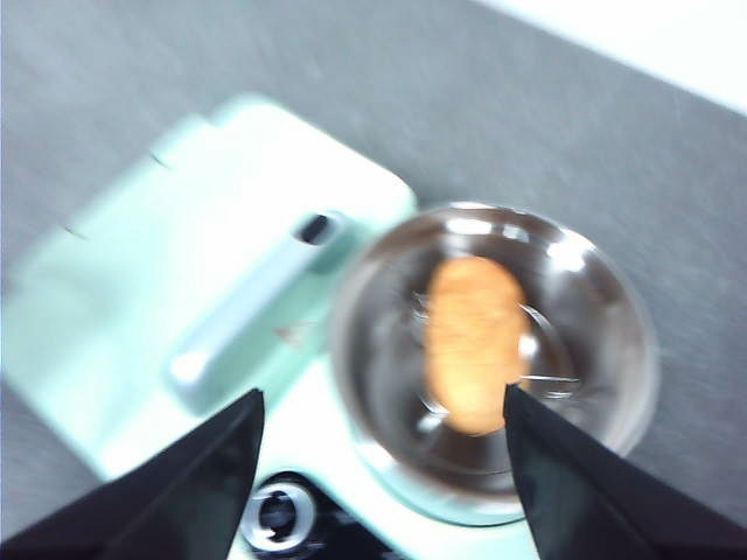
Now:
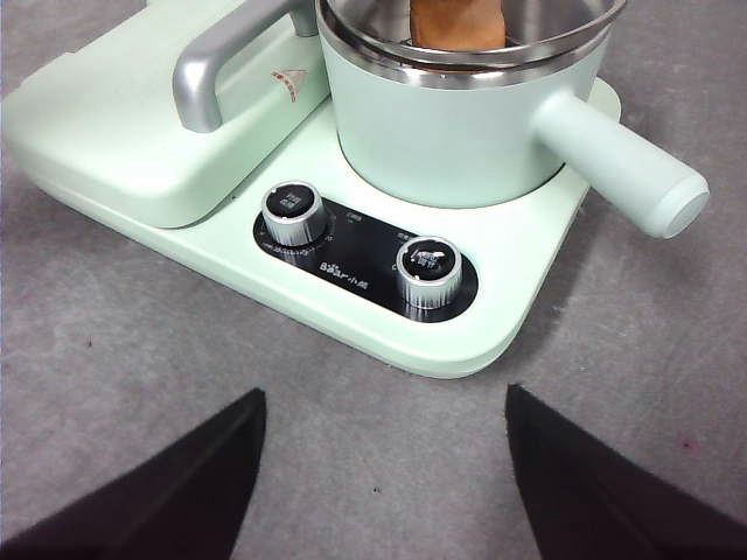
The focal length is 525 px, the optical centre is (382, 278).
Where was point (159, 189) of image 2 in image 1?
hidden
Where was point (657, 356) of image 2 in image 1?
out of view
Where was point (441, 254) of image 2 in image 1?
out of view
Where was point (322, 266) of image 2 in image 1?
out of view
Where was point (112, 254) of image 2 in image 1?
hidden
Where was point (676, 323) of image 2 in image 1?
out of view
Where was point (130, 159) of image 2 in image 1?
[115, 439]
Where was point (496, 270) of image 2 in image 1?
out of view
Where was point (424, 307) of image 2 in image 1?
out of view
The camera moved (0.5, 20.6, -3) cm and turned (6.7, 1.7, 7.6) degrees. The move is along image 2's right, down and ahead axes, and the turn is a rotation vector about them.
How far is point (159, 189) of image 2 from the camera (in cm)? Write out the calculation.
Same point in image 1: hidden, so can't triangulate
Depth ≈ 28.8 cm
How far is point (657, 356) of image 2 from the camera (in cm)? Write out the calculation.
Same point in image 1: out of view, so can't triangulate
Depth ≈ 30.4 cm
